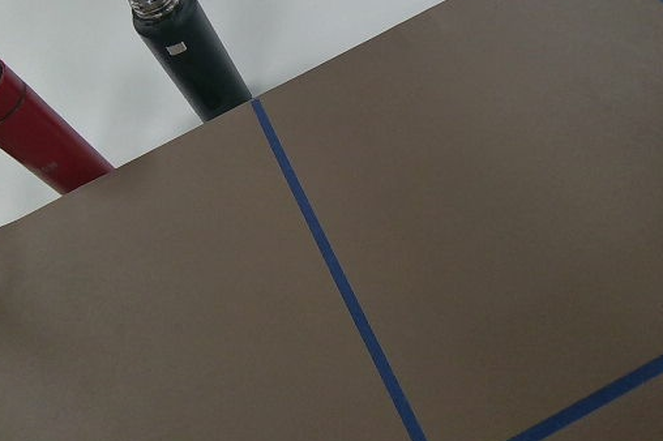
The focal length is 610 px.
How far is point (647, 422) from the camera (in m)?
0.414
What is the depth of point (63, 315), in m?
0.560
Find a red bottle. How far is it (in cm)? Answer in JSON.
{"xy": [20, 135], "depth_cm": 59.3}
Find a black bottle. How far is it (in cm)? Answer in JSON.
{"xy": [183, 45], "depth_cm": 62.0}
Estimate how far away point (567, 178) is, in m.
0.517
